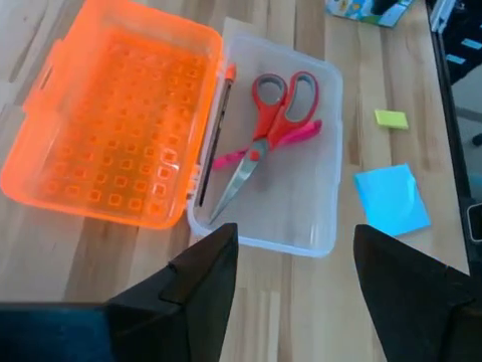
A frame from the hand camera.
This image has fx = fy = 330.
(1) Rotate the picture 270 degrees clockwise. Does the pink pen seen at (308, 131) end up below or above the orange lid seen at (101, 164)?
Solution: Above
(2) To narrow the gap between the red-handled scissors seen at (286, 110) and the orange lid seen at (101, 164) by nudging only the orange lid seen at (101, 164), which side of the orange lid seen at (101, 164) do you touch, right or left, in the camera's view?
Solution: Left
